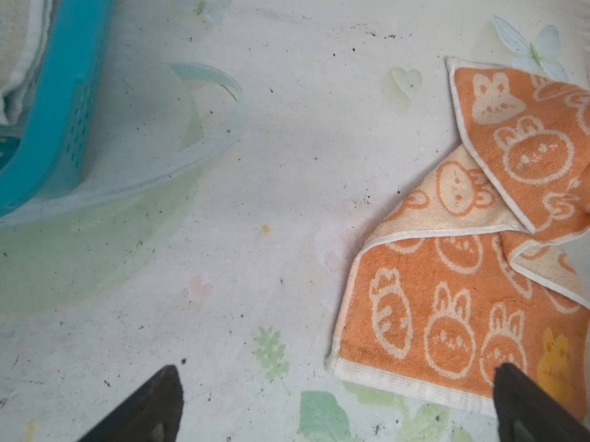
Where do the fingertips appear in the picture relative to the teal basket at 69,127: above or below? The fingertips appear below the teal basket at 69,127 in the picture.
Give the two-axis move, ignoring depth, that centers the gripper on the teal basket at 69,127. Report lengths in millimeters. 109 millimeters left and 55 millimeters up in the tool frame.
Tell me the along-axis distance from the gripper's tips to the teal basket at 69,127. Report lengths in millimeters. The teal basket at 69,127 is 70 millimeters ahead.
